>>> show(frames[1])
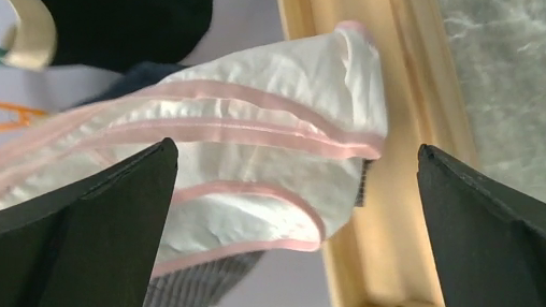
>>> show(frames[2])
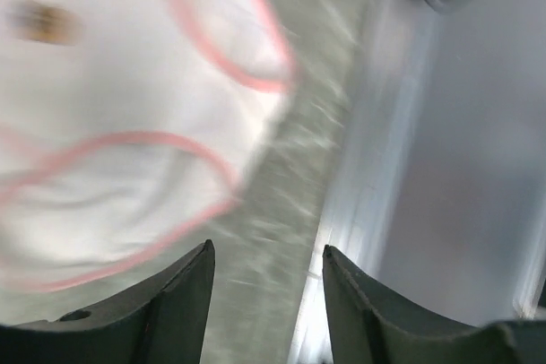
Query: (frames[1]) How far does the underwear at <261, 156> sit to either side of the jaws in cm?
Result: My estimate is 3.1 cm left.
